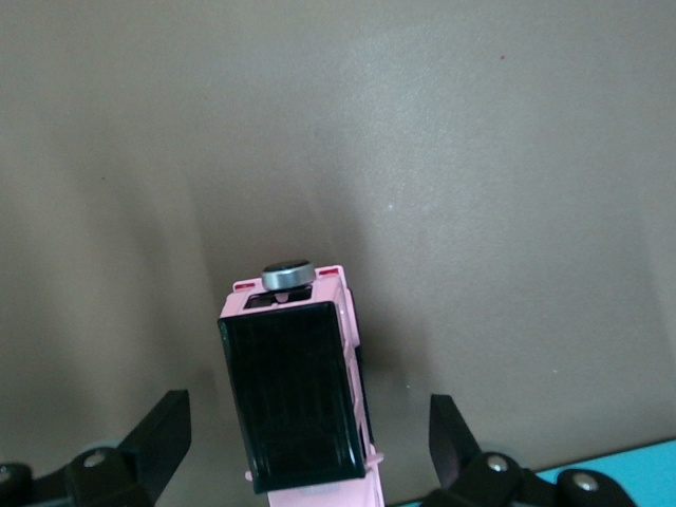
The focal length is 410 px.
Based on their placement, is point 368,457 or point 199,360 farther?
point 199,360

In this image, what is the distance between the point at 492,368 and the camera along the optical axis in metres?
0.20

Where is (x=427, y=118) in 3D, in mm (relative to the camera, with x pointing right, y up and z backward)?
(40, 62, -187)

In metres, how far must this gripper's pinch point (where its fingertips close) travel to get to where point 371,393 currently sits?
0.05

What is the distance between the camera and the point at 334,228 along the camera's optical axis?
0.19m

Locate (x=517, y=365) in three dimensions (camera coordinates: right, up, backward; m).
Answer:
(0.087, -0.055, -0.200)

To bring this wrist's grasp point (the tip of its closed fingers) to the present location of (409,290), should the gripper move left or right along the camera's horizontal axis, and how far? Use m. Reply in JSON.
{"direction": "right", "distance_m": 0.044}

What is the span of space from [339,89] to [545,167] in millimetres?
102

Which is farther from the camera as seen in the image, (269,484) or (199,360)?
(199,360)

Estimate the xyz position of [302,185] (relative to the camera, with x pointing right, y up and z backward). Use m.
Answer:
(-0.018, 0.032, -0.190)

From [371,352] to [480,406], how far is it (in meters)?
0.06

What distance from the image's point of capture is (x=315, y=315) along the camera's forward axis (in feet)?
0.45

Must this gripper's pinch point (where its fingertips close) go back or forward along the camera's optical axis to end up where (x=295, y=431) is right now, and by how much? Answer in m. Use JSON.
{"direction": "back", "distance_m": 0.024}

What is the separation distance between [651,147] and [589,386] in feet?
0.39

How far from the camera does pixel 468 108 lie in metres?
0.19

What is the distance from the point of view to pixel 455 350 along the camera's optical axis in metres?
0.20

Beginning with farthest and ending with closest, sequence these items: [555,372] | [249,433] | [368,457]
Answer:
[555,372] > [368,457] > [249,433]

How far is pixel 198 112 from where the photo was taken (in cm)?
18.7

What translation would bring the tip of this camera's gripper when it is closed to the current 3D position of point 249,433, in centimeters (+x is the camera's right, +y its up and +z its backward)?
(-2.1, -0.2, 2.3)

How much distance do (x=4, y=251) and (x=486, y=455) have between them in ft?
0.74

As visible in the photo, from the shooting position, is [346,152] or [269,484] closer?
[269,484]

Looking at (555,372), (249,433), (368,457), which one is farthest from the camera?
(555,372)

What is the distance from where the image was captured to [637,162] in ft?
0.62

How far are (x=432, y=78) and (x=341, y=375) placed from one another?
0.446ft

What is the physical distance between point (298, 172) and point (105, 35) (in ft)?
0.35

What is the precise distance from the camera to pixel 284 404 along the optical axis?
5.48 inches

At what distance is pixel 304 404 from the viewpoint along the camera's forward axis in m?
0.14
